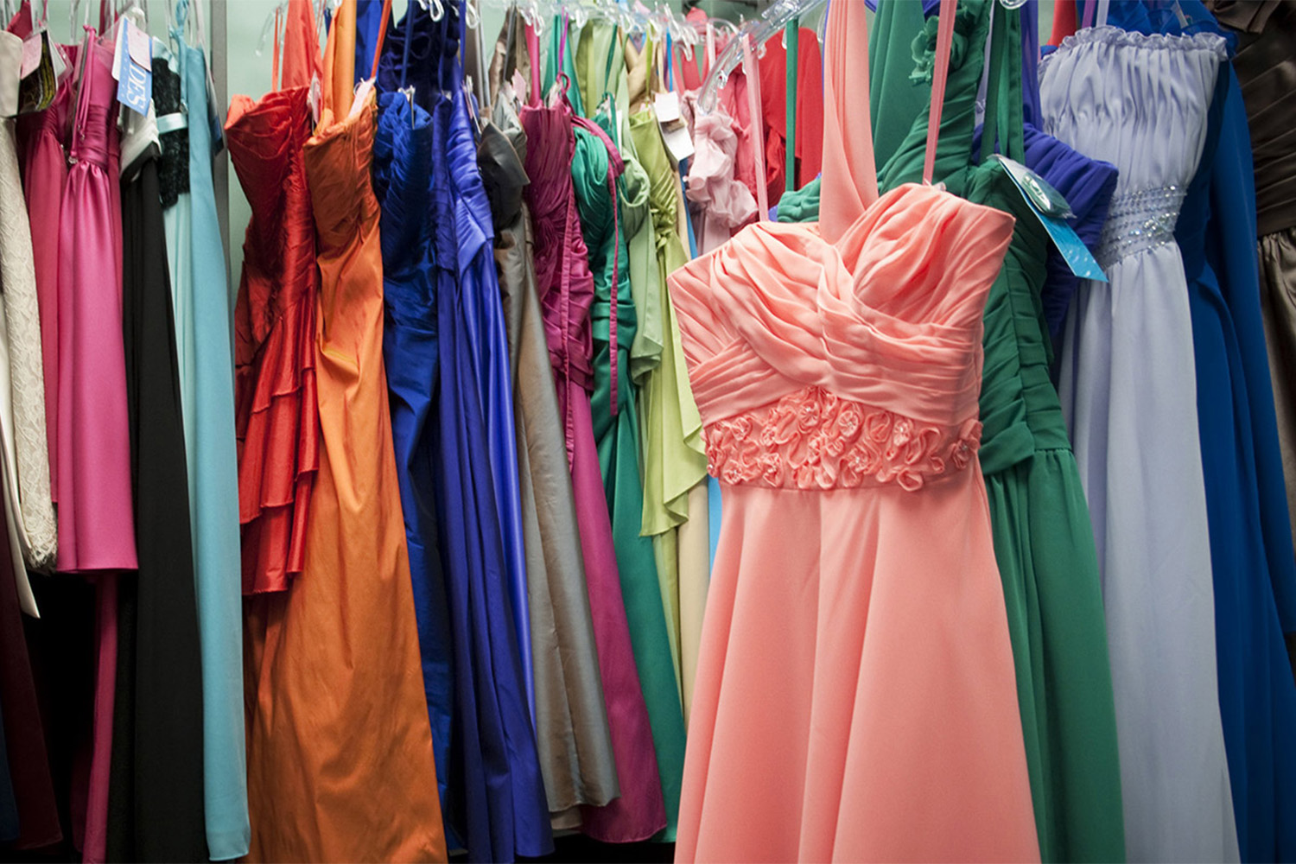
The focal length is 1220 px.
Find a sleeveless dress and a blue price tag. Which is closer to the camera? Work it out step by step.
Sleeveless dress: at (415, 384), depth ≈ 195.7 cm
Blue price tag: at (1052, 222), depth ≈ 139.8 cm
Comparison: 139.8 < 195.7
Closer: blue price tag
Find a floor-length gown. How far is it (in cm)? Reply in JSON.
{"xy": [583, 464], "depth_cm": 205.9}
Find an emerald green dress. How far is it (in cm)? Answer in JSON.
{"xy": [624, 428], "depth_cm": 213.9}
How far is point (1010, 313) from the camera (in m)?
1.451
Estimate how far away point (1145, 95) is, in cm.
156.2
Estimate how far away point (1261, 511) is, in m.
1.619
